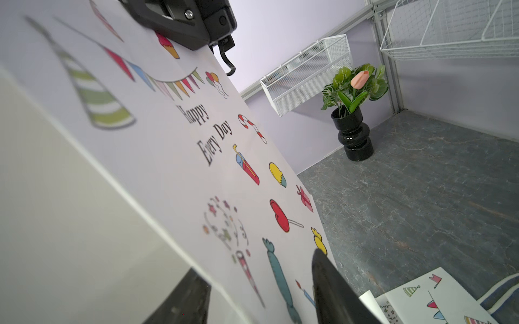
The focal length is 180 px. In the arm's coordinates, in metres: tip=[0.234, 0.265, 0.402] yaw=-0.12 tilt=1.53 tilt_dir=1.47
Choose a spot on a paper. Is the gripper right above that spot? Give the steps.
Paper: at (431, 299)
Where the gripper would land: (281, 283)
Offset right in the image: about 0.121 m
Offset up in the image: about 0.108 m (measured in the arm's xy plane; from this camera angle, the point appears below the landing spot)
Image right, in the arm's axes = (cos(yaw), sin(yaw)) = (cos(-0.12), sin(-0.12)) = (0.993, -0.120)
Image up, in the arm's axes = (-sin(yaw), cos(yaw)) = (0.120, 0.993)
Move = offset right * image right + offset up * image up = 0.121 * (0.993, -0.120) + 0.108 * (0.120, 0.993) = (0.133, 0.093) m
Goal = tip + move = (0.234, 0.265) + (0.133, 0.093) = (0.367, 0.358) m
Length of the move = sqrt(0.133^2 + 0.093^2) = 0.162 m
Lined up (within 0.02 m)? 0.162 >= 0.02, so no
